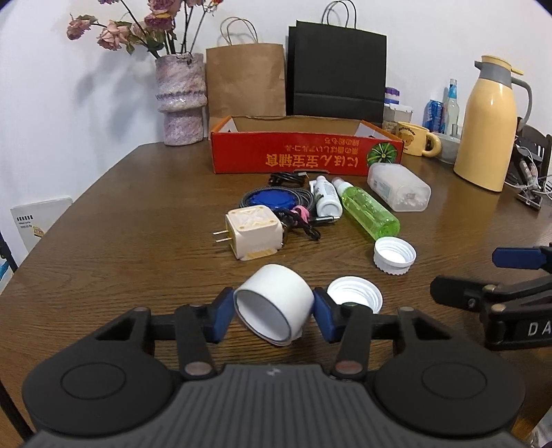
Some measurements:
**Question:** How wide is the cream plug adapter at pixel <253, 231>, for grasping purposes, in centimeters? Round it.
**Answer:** around 5 cm

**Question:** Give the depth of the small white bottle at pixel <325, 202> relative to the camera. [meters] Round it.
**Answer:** around 0.27 m

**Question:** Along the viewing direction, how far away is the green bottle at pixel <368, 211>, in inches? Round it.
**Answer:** around 10 in

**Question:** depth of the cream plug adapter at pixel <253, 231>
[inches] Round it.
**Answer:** around 9 in

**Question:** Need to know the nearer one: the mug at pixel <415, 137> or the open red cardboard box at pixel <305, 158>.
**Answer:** the open red cardboard box

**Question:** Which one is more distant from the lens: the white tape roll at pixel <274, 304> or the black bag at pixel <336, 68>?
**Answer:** the black bag

